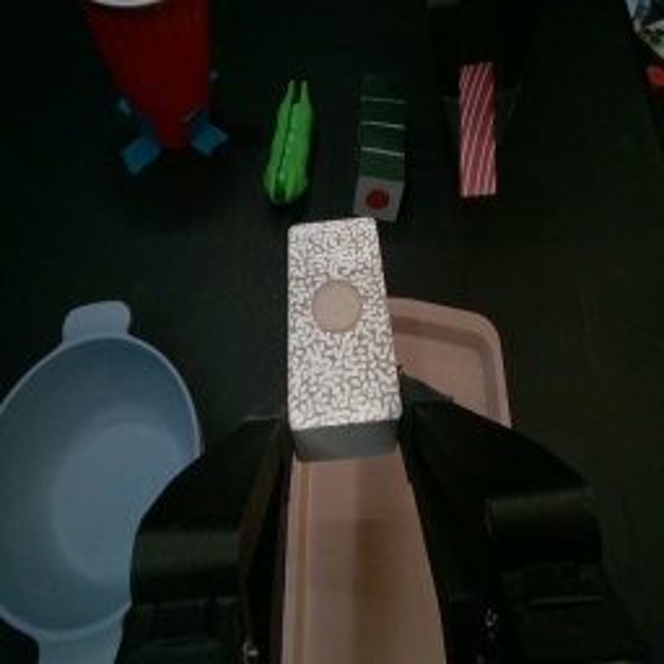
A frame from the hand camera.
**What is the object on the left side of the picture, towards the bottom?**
It is a pale blue bowl with tab-like handles.

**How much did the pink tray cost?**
I can't tell the tray's price from the photo.

**Which is nearer in depth, the pink tray at (374, 551) or the green sushi roll at (291, 136)?**
The pink tray.

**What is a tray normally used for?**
A tray is normally used for holding or carrying things such as food.

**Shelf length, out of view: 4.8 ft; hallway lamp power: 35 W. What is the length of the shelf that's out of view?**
4.8 ft

